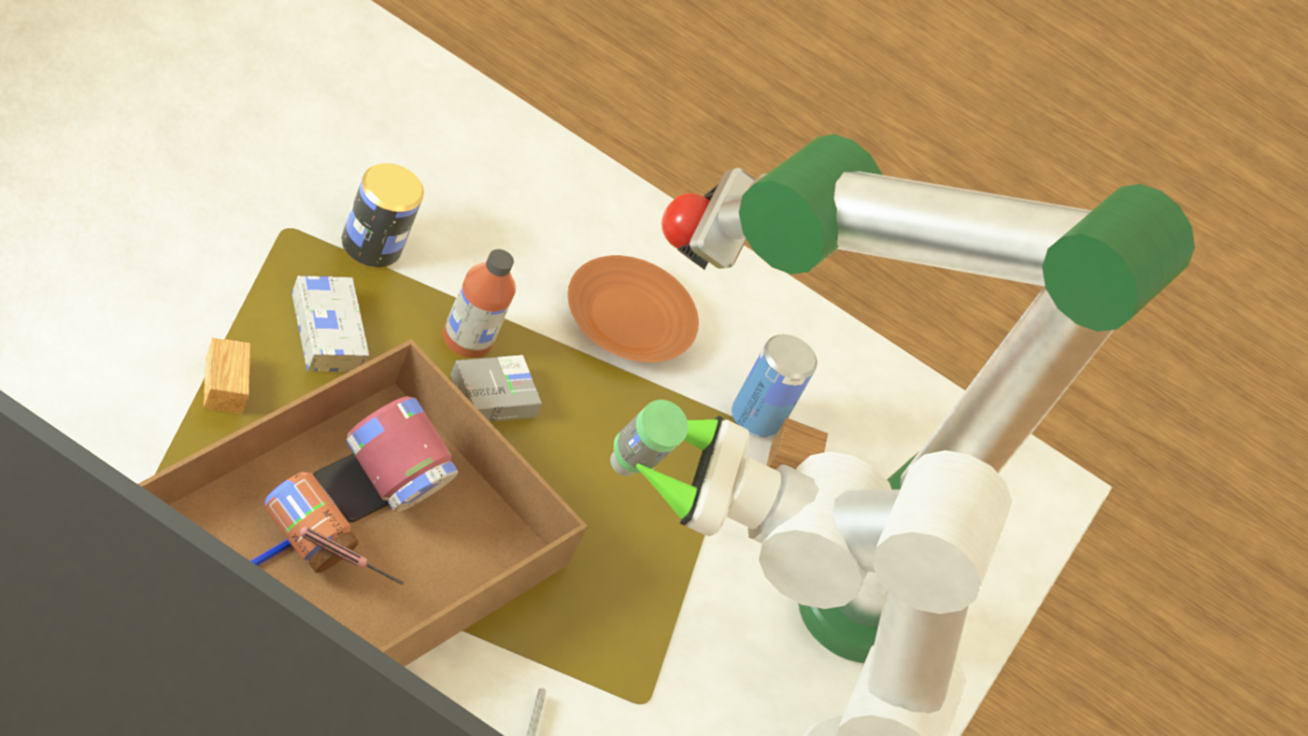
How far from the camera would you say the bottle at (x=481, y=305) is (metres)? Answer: 3.35 m
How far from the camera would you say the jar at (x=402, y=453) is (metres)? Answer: 3.17 m
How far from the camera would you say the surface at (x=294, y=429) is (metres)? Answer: 3.24 m
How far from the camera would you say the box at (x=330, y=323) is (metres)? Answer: 3.34 m
